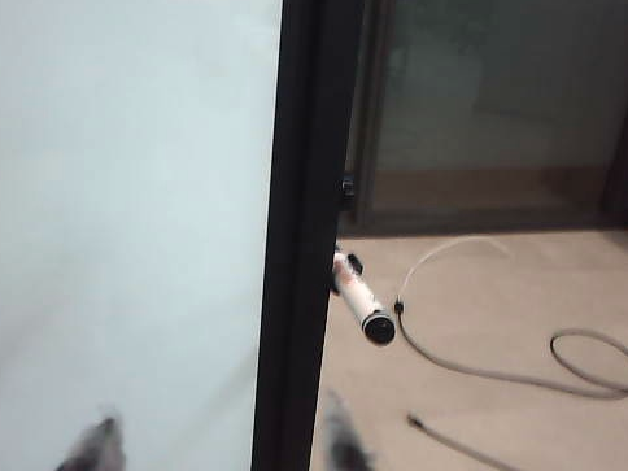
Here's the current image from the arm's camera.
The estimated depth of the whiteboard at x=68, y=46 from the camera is 10.5 in.
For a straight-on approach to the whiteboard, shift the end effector 3.5 in to the left and 0.0 in up.
